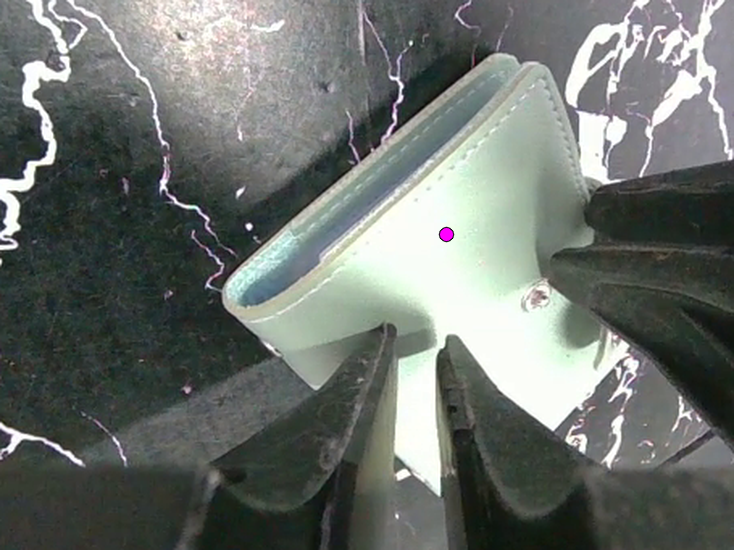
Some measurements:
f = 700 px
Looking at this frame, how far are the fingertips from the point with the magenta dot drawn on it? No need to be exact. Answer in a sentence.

Distance from the claw tips to the point with the magenta dot drawn on it is estimated at 1 in.

